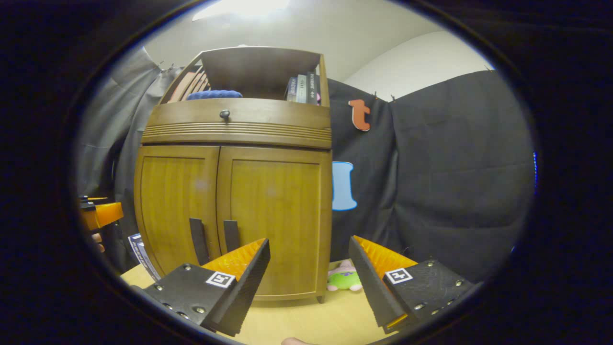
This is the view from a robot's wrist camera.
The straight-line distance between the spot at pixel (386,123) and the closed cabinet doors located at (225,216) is one hundred twenty-eight centimetres.
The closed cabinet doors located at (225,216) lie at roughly thirty centimetres from the camera.
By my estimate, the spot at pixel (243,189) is thirty-two centimetres from the camera.
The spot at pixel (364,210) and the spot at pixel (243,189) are ninety-seven centimetres apart.
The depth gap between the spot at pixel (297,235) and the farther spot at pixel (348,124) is sixty-nine centimetres.
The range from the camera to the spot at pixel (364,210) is one hundred six centimetres.
